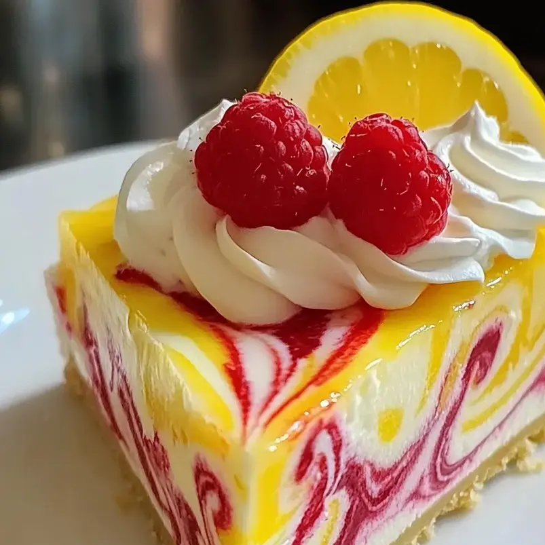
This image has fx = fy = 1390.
[request] What depth does the camera see the whipped cream swirl at (326, 243) at in mm?
[reply] 222 mm.
[request] ok so pixel (14, 360) and pixel (353, 364), which one is further away from the camera in this shot
[reply] Pixel (14, 360).
[request] Camera-to-cheesecake slice at (330, 415) range in mm?
[reply] 208 mm.
[request] Give me the range from the camera to the raspberry at (389, 185). [mm]
[reply] 216 mm.
[request] Is pixel (431, 277) less than 90 mm from the camera?
[reply] No.
[request] Tell me the distance from the viewpoint to pixel (269, 311). [mm]
[reply] 219 mm.
